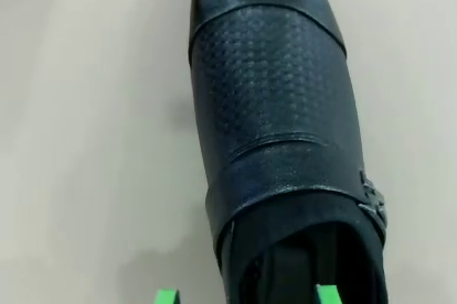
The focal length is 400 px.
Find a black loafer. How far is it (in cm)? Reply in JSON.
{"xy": [295, 209], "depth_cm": 13.8}
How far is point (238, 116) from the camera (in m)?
0.16
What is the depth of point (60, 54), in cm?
20.6
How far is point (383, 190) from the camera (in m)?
0.24
